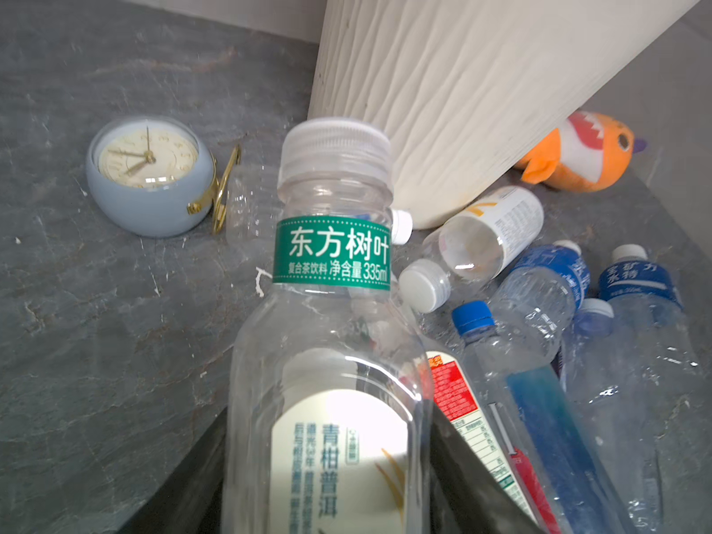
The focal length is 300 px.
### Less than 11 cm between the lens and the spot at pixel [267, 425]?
Yes.

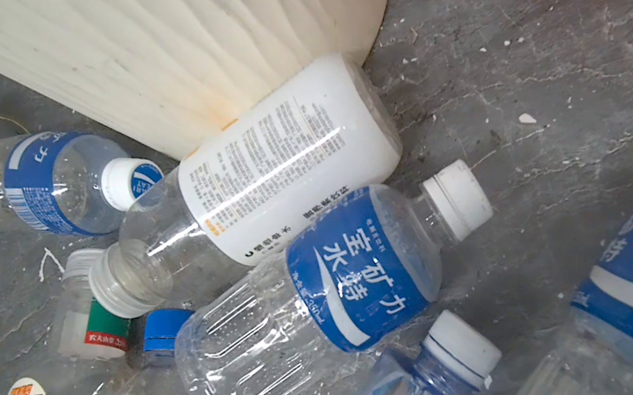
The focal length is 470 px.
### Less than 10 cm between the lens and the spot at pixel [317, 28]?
No.

